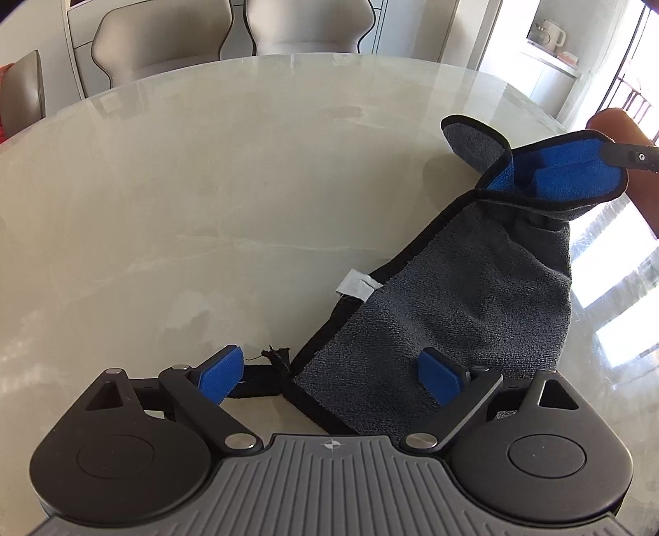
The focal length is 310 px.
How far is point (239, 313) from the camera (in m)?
0.179
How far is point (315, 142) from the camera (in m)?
0.283
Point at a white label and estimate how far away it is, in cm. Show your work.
Pixel: (356, 285)
Edge pixels: (344, 277), (370, 296)
Size in pixels = √((370 - 344)² + (296 - 277)²) = 32 px
Physical size ≈ 2.1 cm
Depth = focal length · physical size / size in pixels = 310 · 2.1 / 32 = 20.3 cm
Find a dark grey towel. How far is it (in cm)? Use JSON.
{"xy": [473, 297], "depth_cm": 19.0}
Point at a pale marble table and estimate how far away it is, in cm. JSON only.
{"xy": [206, 186], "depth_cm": 23.2}
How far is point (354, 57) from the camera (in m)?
0.460
